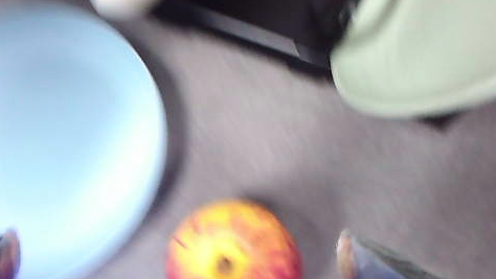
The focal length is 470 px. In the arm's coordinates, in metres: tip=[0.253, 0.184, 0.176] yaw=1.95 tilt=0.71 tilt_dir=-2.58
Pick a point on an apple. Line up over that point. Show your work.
Apple: at (235, 265)
Spot straight below the gripper: (211, 273)
Offset right in the image ~ 0.011 m
Offset up in the image ~ 0.003 m
Image right, in the arm's axes = (cos(yaw), sin(yaw)) = (cos(1.95), sin(1.95)) = (-0.370, 0.929)
Image up, in the arm's axes = (-sin(yaw), cos(yaw)) = (-0.929, -0.370)
Move = offset right * image right + offset up * image up = 0.011 * (-0.370, 0.929) + 0.003 * (-0.929, -0.370) = (-0.007, 0.009) m
Target = tip + move = (0.253, 0.184) + (-0.007, 0.009) = (0.246, 0.193) m
Distance to move = sqrt((-0.007)**2 + 0.009**2) = 0.011 m
Lined up before moving (within 0.02 m)? 0.011 < 0.02, so yes
